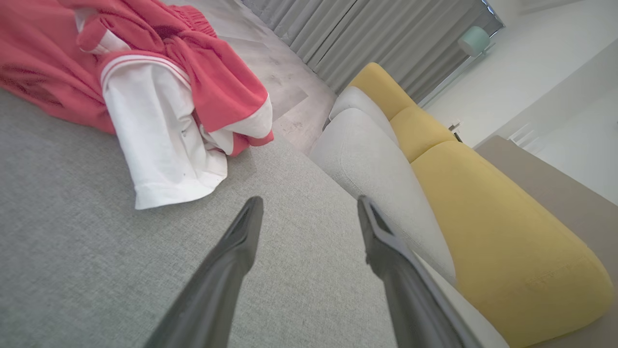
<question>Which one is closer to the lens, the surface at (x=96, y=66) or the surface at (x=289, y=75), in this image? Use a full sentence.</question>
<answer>Of the surface at (x=289, y=75) and the surface at (x=96, y=66), the one nearer the lens is the surface at (x=96, y=66).</answer>
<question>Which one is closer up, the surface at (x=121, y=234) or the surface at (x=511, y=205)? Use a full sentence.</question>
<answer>In the comparison between the surface at (x=121, y=234) and the surface at (x=511, y=205), the closer to the camera is the surface at (x=121, y=234).</answer>
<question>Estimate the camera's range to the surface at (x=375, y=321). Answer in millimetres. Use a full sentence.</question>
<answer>The distance between the camera and the surface at (x=375, y=321) comes out to 247 mm.</answer>
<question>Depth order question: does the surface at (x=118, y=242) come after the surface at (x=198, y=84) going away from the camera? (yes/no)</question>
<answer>no</answer>
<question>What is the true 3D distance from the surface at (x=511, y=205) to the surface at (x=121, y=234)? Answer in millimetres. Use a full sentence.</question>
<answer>Going straight from the surface at (x=511, y=205) to the surface at (x=121, y=234) covers 1116 mm.</answer>
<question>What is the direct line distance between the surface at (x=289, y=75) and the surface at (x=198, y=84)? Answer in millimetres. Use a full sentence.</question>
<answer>Measured in 3D, the distance from the surface at (x=289, y=75) to the surface at (x=198, y=84) is 2339 mm.</answer>
